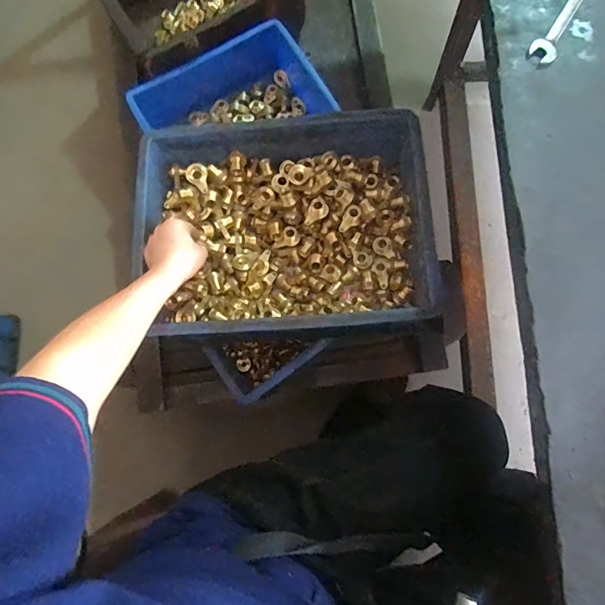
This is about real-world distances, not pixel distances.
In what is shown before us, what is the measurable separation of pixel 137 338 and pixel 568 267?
44.1 cm

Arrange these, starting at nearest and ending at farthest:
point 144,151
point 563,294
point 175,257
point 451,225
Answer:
point 563,294
point 175,257
point 144,151
point 451,225

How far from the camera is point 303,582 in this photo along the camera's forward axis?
0.413 m

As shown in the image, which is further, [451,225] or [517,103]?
[451,225]

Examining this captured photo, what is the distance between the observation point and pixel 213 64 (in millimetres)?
902

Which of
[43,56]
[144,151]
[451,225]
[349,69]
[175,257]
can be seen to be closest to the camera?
[175,257]

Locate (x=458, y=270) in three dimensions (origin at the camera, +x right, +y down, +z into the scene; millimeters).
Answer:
(324, -66, 894)

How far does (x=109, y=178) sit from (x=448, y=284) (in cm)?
86.9

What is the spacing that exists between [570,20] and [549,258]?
0.847 ft

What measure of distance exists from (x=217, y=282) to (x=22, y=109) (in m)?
0.913

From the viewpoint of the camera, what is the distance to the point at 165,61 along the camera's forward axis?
0.850 meters

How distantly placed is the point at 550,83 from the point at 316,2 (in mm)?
752

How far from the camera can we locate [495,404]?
846 mm

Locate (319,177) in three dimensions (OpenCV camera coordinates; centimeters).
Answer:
(2.6, -19.2, 67.2)

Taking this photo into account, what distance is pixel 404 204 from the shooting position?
26.55 inches

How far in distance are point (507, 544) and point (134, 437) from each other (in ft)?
2.152

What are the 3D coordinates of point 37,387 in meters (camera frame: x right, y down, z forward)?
(-0.165, 0.053, 0.279)

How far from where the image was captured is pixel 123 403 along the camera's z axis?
83.9 centimetres

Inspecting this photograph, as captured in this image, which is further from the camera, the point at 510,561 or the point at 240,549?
the point at 510,561

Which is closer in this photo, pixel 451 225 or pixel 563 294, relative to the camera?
pixel 563 294

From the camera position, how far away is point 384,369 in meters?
0.874

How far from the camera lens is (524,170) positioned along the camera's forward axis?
441 mm

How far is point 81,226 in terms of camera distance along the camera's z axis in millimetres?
1130
